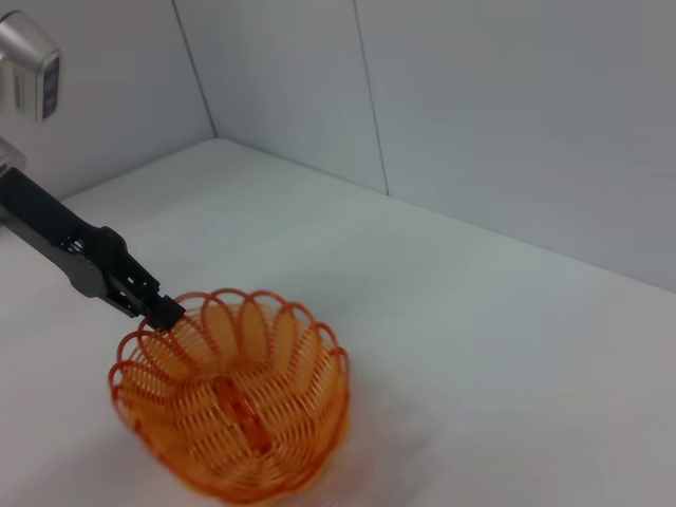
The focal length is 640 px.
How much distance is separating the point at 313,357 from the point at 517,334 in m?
0.144

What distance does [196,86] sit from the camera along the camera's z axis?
0.904m

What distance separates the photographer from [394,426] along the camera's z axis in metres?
0.396

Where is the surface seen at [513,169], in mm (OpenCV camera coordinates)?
(134, -68, 508)

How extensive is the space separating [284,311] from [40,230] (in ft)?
0.536

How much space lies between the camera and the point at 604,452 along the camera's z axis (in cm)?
35.2

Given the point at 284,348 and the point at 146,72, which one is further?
the point at 146,72

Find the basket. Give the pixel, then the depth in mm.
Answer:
(232,412), 413 mm

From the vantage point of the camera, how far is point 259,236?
64.7 centimetres

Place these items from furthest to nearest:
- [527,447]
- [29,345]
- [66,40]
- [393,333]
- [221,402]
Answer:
[66,40] > [29,345] > [393,333] > [221,402] > [527,447]

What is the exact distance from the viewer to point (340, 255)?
0.585 meters

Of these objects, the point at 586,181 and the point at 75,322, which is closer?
the point at 586,181

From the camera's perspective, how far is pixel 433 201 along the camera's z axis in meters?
0.607

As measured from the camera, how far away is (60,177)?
0.834 m

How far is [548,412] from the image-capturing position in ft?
1.255

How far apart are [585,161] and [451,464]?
23.2cm

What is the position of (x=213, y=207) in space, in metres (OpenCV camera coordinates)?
(-0.149, -0.054, 0.730)

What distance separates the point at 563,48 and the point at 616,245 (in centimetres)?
14.6
